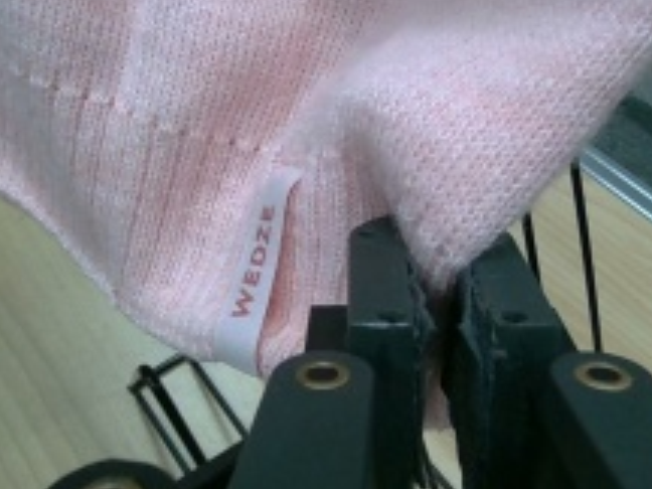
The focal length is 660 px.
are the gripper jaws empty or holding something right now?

They're holding a pinched fold of the pink fabric.

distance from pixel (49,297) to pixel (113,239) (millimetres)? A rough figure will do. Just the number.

256

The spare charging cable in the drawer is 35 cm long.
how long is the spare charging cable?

The spare charging cable is 35 cm long.

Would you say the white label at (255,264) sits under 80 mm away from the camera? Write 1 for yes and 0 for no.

0

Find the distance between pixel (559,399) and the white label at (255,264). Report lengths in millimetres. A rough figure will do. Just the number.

79

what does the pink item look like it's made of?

It looks like soft knitted yarn.

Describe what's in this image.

A black gripper is pinching a pale pink knitted item with a small WEDZE tag, above a light wood-look surface with some black wire pieces on it.

